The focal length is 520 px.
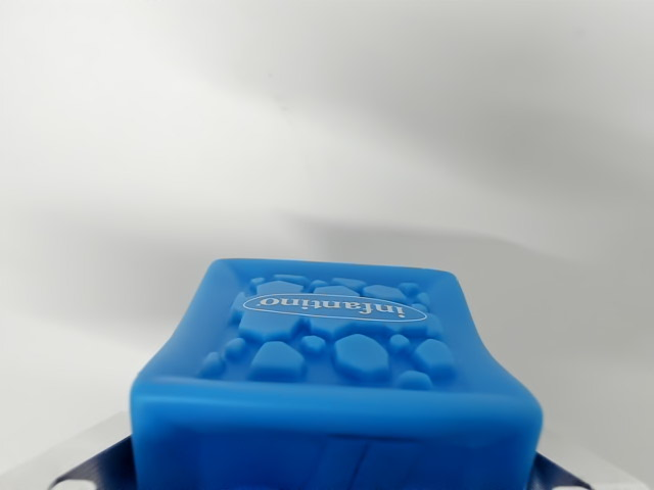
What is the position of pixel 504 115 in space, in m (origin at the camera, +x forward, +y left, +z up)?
(0.146, -0.048, 0.037)

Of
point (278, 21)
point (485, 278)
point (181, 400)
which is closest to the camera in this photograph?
point (181, 400)

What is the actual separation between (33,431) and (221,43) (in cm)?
14.1

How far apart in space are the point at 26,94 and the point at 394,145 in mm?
104

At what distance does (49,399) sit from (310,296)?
0.403 feet

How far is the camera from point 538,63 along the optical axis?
0.467ft

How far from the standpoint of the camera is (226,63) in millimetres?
142

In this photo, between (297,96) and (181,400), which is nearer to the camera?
(181,400)

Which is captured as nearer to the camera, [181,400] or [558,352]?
[181,400]

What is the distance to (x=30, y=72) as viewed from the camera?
14.3 centimetres

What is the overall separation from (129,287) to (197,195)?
0.121 feet

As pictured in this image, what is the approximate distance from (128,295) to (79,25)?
7.8 centimetres

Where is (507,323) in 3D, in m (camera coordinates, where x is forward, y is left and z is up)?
(0.164, -0.054, -0.024)

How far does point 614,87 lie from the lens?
14.4cm

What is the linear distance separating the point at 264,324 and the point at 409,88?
0.088 metres

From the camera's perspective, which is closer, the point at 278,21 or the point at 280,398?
the point at 280,398

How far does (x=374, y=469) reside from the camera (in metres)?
0.075

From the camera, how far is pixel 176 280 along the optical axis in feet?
0.525

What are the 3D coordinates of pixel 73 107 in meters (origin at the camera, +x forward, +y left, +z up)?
(0.146, 0.073, 0.039)

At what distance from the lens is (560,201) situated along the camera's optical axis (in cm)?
15.3

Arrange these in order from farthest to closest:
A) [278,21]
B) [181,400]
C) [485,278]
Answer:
[485,278]
[278,21]
[181,400]

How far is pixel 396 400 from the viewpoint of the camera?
7.3 centimetres

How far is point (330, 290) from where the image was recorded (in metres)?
0.102
